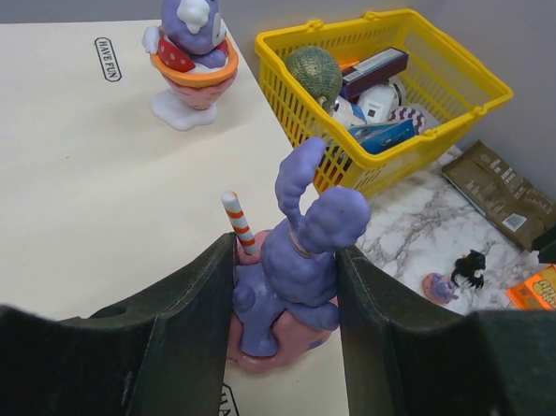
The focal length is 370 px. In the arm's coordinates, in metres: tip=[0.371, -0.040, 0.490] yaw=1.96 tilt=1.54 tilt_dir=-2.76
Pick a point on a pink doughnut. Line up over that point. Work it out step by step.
Pink doughnut: at (299, 265)
Where the gripper would land: (286, 242)
Offset right in the picture ≈ 0.001 m
Offset up in the picture ≈ -0.021 m
Picture right, in the arm's axes = (cos(yaw), sin(yaw)) = (cos(1.96), sin(1.96)) = (-0.379, 0.925)
Picture up, in the arm's axes = (-sin(yaw), cos(yaw)) = (-0.925, -0.379)
Move = offset right × picture right + offset up × picture up = 0.001 × (-0.379, 0.925) + (-0.021) × (-0.925, -0.379) = (0.019, 0.009) m
Target = tip + move = (0.371, -0.040) + (0.019, 0.009) = (0.390, -0.031) m
Distance to move = √(0.019² + 0.009²) = 0.021 m
Lined up already (within 0.02 m)? 0.021 ≥ 0.02, so no
